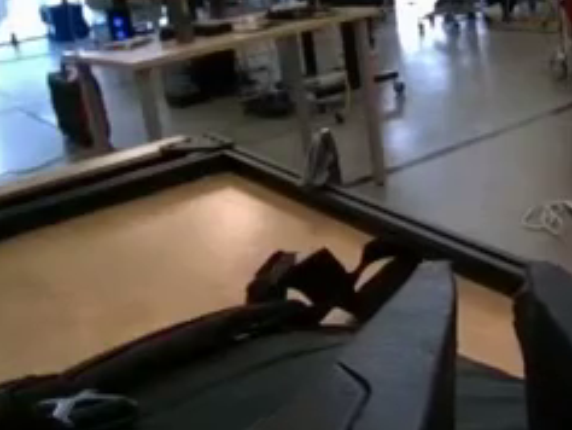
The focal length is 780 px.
The real-world distance between point <230, 204> and point <71, 179> is approximately 7.2 in.
The real-world distance between point <124, 192> and point <556, 201> is approximately 98.4 in.
The real-world distance between point <322, 286> and point <355, 421> is approximately 15.5 in.
The z-distance from the camera to point <71, 179> is 31.8 in.
In camera coordinates, point <322, 286> has a depth of 18.0 in.
Relative to the camera, point <570, 266> sits at a depth of 98.2 in.
